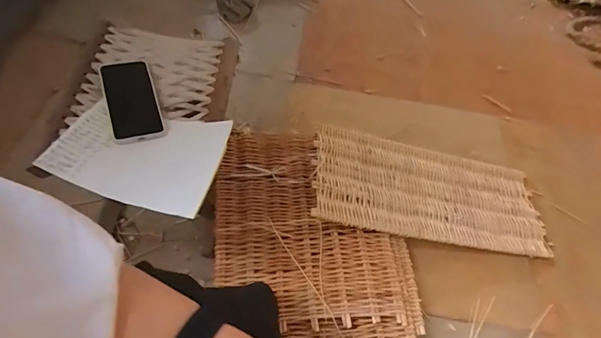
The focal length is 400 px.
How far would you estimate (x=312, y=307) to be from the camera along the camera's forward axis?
700 millimetres

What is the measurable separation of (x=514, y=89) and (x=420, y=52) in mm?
299

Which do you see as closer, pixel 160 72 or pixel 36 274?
pixel 36 274

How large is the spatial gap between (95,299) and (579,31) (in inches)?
60.00

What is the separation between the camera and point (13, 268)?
0.216m

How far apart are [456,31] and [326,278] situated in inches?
35.36

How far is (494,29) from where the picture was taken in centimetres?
124.3

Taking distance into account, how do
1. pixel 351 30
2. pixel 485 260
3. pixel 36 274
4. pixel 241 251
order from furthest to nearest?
1. pixel 351 30
2. pixel 485 260
3. pixel 241 251
4. pixel 36 274

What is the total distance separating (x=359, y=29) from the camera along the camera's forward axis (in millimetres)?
1079

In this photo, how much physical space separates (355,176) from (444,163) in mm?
243

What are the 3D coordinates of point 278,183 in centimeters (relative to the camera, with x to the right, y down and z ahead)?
(-4.5, 3.1, 83.1)

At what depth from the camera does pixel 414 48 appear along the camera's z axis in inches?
44.04

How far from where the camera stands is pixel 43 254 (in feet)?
0.761

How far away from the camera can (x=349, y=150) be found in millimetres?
869

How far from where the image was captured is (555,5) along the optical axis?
1.335 metres

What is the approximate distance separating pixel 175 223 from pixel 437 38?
2.928 feet

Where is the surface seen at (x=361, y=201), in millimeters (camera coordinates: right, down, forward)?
(124, 67, 810)

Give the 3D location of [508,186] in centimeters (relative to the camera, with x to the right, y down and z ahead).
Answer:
(49.4, 4.2, 95.1)

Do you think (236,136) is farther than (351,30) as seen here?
No

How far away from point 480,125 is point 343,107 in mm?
379

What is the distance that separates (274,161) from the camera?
86.1 centimetres

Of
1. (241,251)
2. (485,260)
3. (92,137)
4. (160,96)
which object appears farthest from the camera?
(485,260)

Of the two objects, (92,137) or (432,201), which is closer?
(92,137)
